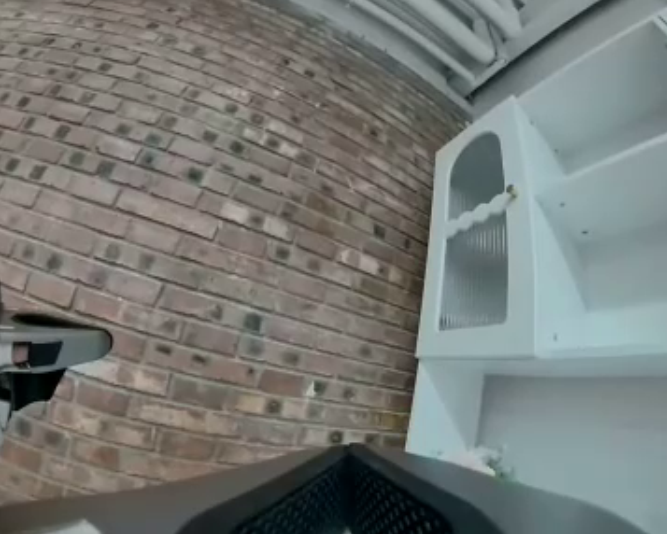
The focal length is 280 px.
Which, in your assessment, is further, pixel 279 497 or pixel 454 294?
pixel 454 294

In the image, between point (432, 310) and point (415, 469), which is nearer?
point (415, 469)

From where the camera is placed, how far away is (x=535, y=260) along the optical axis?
1.383 ft

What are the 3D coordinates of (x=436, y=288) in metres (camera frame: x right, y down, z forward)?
(0.245, 0.048, 0.644)

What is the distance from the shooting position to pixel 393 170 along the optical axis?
3.040 ft

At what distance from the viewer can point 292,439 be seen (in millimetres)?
573

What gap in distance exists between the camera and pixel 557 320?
412mm

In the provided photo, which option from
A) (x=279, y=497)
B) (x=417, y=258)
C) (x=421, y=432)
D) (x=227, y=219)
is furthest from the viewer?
(x=417, y=258)

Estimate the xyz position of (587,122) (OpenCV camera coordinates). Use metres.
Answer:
(0.641, -0.403, 0.540)

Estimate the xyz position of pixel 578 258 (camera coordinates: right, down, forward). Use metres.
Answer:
(0.562, -0.037, 0.522)

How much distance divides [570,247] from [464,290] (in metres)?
0.27

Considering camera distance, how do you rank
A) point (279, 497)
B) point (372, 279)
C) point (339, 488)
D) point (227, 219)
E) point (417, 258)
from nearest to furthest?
point (279, 497)
point (339, 488)
point (227, 219)
point (372, 279)
point (417, 258)

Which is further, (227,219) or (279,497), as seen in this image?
(227,219)

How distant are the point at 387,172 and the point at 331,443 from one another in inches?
32.55

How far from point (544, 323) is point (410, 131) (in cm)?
88.8

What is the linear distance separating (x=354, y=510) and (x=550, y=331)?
47.7 cm

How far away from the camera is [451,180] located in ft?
2.44

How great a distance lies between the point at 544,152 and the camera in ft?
1.91

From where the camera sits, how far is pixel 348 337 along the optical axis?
70.2cm

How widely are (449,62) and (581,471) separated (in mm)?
1512

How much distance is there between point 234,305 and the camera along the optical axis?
60.7 centimetres

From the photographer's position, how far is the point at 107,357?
46.7 centimetres

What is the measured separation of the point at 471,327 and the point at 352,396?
0.35 m
